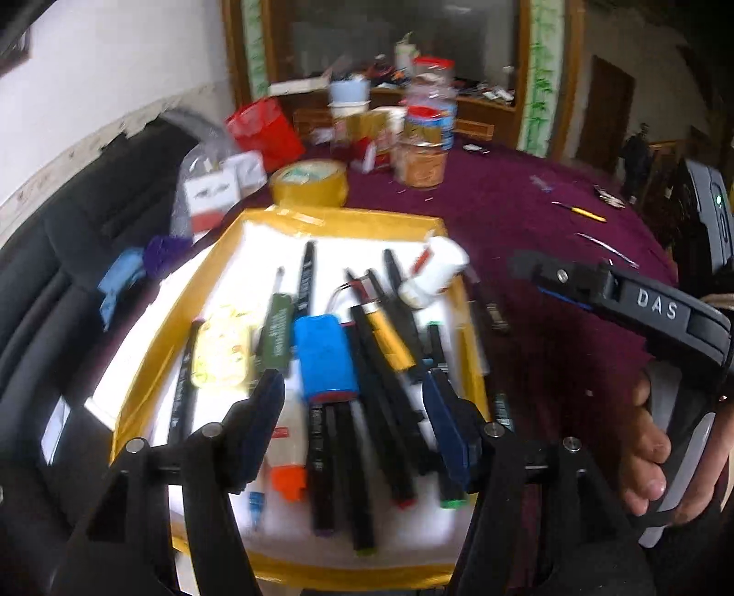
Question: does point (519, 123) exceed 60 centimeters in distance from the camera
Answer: yes

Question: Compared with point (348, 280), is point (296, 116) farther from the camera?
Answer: yes

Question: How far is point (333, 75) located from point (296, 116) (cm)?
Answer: The straight-line distance between point (333, 75) and point (296, 116) is 31.2 centimeters.

